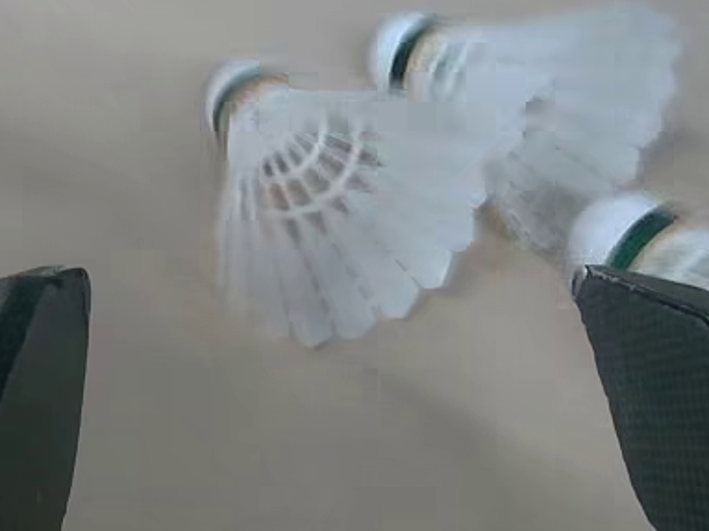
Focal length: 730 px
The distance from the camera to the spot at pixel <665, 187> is 193 mm.
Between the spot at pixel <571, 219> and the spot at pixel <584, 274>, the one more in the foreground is the spot at pixel <584, 274>.
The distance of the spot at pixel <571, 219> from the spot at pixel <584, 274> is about 79 mm.
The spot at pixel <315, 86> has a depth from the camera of 201 mm.
